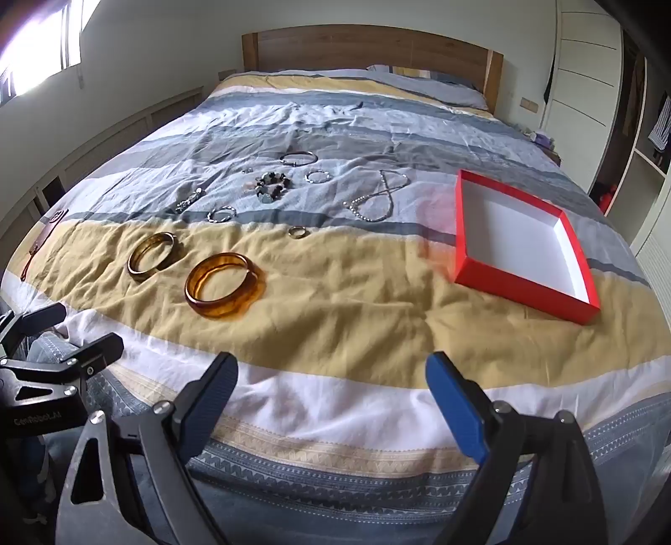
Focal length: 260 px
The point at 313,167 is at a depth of 41 cm.
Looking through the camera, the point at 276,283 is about 23 cm away.
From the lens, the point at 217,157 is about 46 cm away.
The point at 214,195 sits 35 cm from the camera.
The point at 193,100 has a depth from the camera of 150 cm.
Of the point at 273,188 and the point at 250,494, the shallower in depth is the point at 250,494.
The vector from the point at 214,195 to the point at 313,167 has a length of 17 cm.
